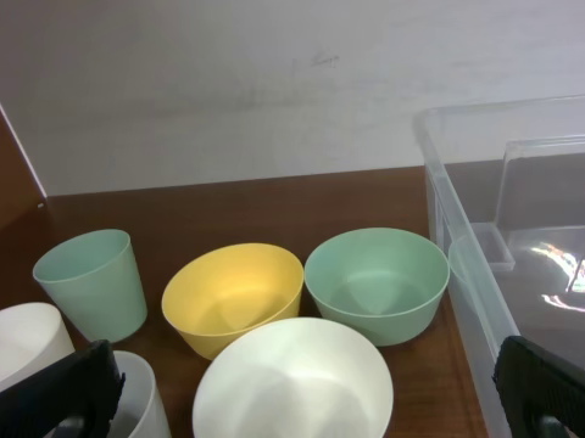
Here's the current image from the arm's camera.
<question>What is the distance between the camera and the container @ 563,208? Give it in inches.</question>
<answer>16.2 inches</answer>
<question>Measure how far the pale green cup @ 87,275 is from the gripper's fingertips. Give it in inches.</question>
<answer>10.7 inches</answer>
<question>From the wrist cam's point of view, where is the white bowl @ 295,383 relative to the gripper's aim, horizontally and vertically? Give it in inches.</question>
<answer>left 0.5 inches, down 6.2 inches</answer>
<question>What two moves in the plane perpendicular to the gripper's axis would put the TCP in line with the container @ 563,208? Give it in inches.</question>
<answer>right 10.3 inches, down 3.8 inches</answer>
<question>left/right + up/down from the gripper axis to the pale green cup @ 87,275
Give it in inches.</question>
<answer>left 6.8 inches, down 3.9 inches</answer>
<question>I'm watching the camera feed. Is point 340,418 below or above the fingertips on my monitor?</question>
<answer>below</answer>
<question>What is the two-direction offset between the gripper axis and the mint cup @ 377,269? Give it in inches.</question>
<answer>right 2.5 inches, down 5.6 inches</answer>
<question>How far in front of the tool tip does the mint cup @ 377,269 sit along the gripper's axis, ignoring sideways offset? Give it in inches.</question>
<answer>10.1 inches</answer>
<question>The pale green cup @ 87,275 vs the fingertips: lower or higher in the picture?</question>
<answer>higher</answer>
